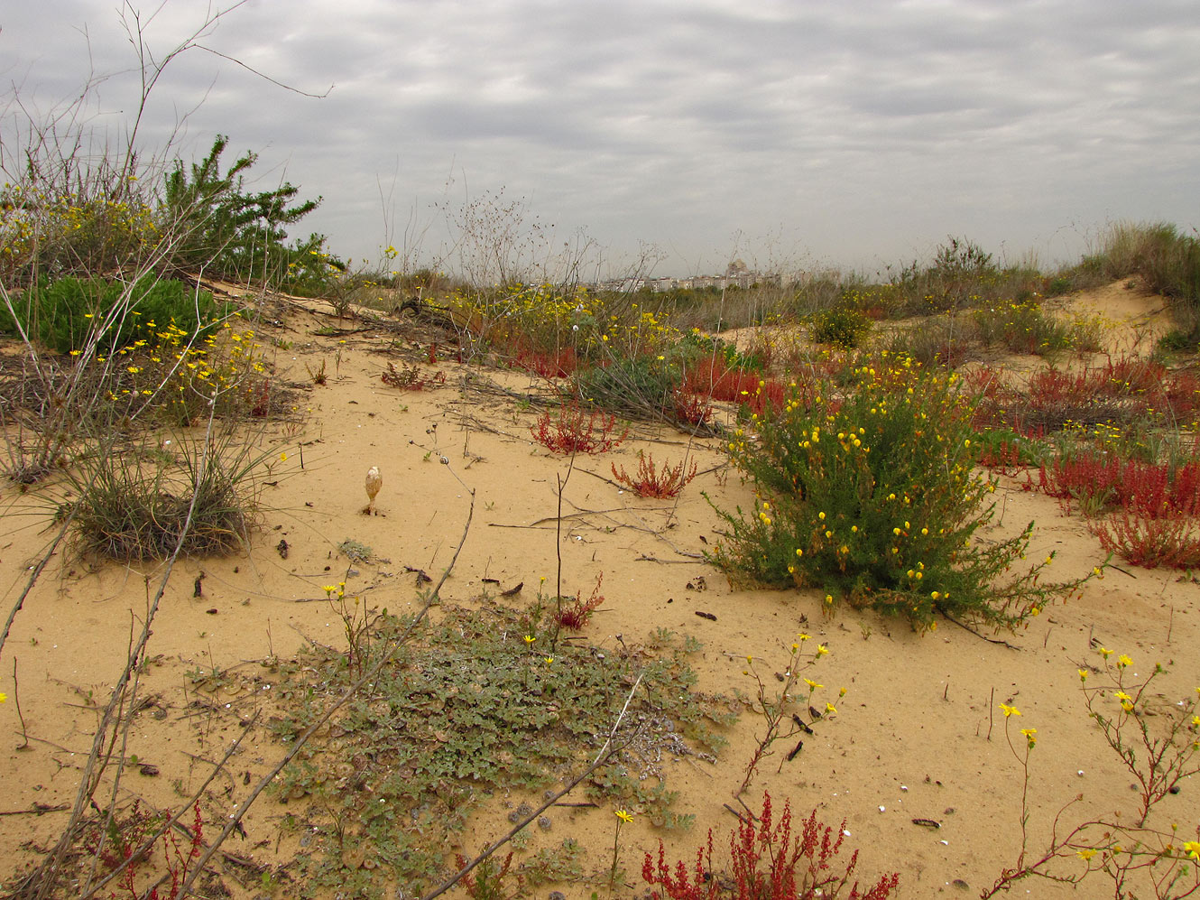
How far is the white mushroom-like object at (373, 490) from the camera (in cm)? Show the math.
Opposite edges: (372, 466), (372, 513)
Real span ~ 24.8 cm
Span in pixels = 513 - 466 = 47 px
Focal length ~ 710 px
Depth = focal length * real span / span in pixels = 710 * 24.8 / 47 = 374.6 cm
